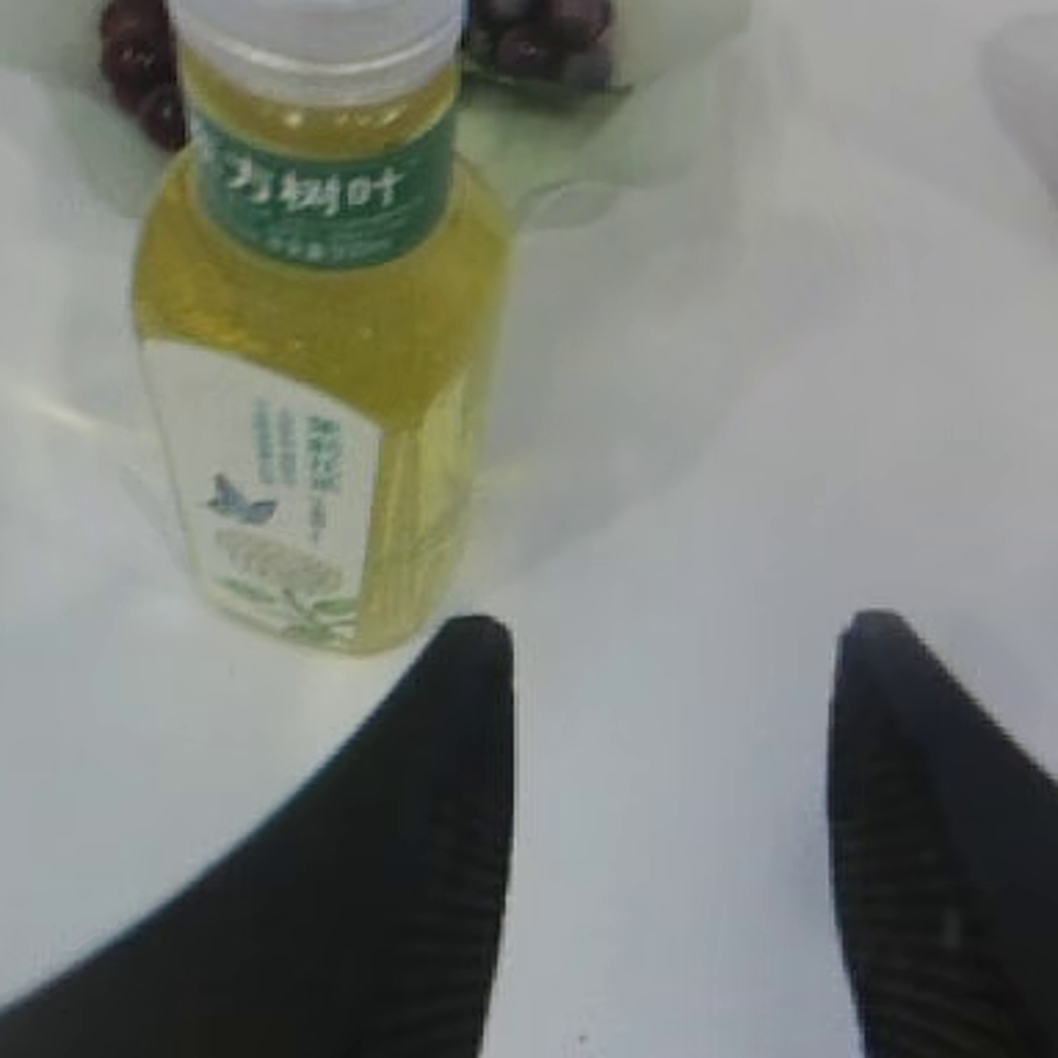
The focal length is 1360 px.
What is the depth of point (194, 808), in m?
0.305
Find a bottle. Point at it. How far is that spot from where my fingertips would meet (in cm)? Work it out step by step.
Where the fingertips would meet: at (676, 707), depth ≈ 12.0 cm
Bottle: at (321, 272), depth ≈ 21.9 cm
Forward = object depth - fingertip depth = 21.9 - 12.0 = 9.9 cm
Right of the fingertips ≈ -5.5 cm
Down from the fingertips ≈ -4.4 cm
Distance = √(forward² + right² + down²) = √(9.9² + (-5.5)² + (-4.4)²) = 12.1 cm
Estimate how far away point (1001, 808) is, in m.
0.085
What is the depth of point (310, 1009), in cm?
6.5
